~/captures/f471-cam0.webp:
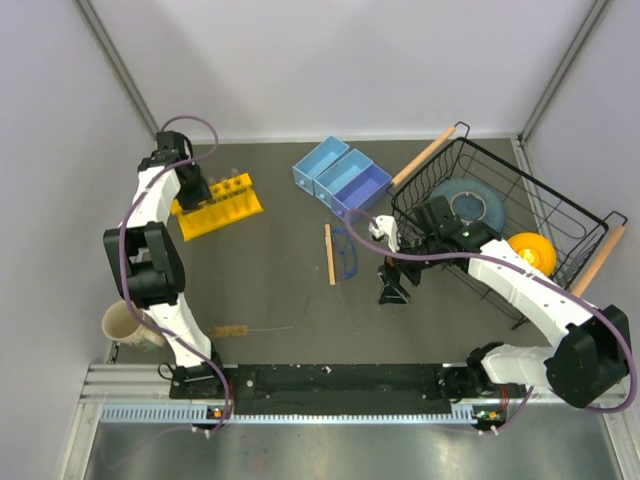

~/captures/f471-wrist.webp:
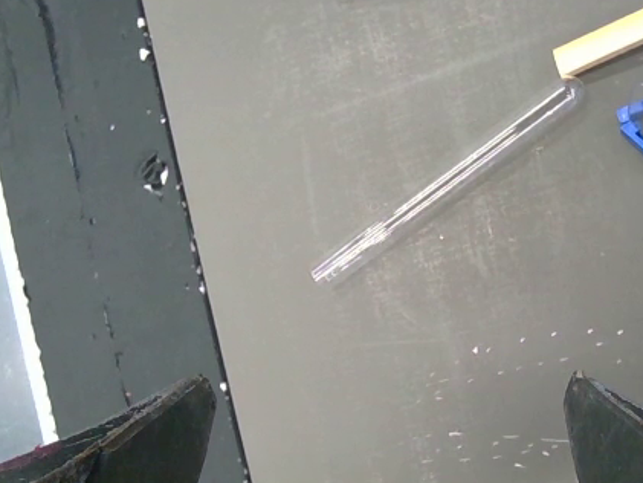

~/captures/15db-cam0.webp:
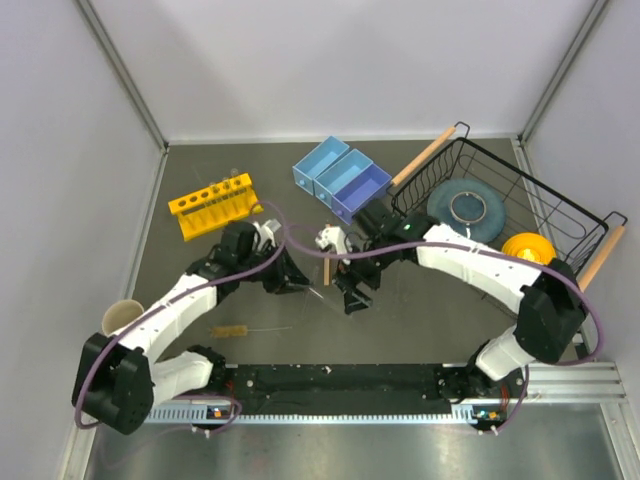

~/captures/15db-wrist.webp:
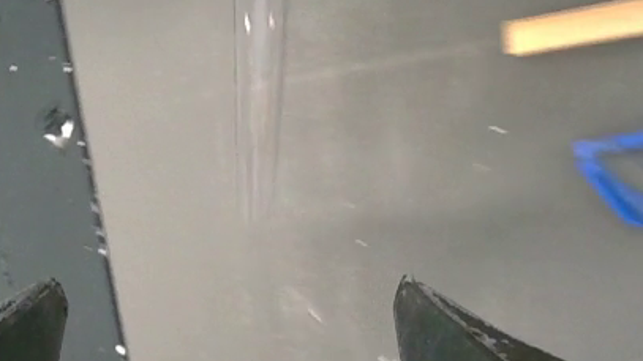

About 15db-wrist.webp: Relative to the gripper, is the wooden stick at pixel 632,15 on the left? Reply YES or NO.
NO
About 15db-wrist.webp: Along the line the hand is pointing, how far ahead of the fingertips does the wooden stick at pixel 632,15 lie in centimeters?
around 11.2 cm
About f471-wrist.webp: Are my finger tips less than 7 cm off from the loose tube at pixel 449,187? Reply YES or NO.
NO
